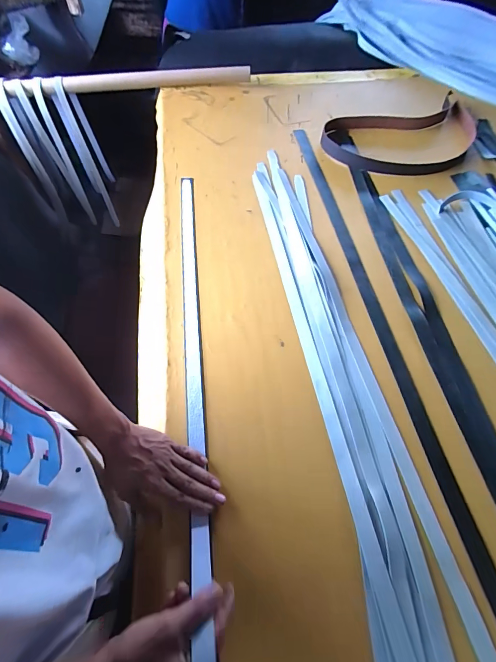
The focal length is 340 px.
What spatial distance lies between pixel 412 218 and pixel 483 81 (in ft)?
2.385

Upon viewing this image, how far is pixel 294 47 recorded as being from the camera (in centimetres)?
111.5

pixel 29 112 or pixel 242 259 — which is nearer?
pixel 242 259

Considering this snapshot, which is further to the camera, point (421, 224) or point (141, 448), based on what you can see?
point (421, 224)

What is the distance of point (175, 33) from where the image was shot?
1.187 m

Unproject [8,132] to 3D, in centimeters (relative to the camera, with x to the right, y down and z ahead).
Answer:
(-78.7, -65.3, 109.7)

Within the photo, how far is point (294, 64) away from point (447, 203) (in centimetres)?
70.2

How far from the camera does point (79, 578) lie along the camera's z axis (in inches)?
13.32

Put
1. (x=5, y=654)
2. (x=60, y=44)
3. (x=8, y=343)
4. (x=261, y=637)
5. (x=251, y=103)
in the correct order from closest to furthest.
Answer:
(x=5, y=654), (x=8, y=343), (x=261, y=637), (x=251, y=103), (x=60, y=44)

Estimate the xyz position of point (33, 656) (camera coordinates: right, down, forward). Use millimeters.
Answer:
(-186, 280, 303)

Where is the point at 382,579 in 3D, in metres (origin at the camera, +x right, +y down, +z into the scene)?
(0.172, 0.318, 0.453)

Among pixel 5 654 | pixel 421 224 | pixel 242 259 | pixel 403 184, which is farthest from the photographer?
pixel 403 184

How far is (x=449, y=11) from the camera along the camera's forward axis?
1.102 metres

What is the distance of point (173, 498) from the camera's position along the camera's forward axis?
477 mm

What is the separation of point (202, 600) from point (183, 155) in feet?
2.932

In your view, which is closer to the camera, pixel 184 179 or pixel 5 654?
pixel 5 654

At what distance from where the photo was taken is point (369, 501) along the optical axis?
498mm

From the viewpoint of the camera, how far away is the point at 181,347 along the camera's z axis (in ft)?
2.035

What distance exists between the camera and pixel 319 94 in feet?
3.436

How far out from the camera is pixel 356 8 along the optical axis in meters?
1.126

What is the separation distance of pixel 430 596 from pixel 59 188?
1.541m

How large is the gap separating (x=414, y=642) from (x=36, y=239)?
65.11 inches

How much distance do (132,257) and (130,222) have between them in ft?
0.568
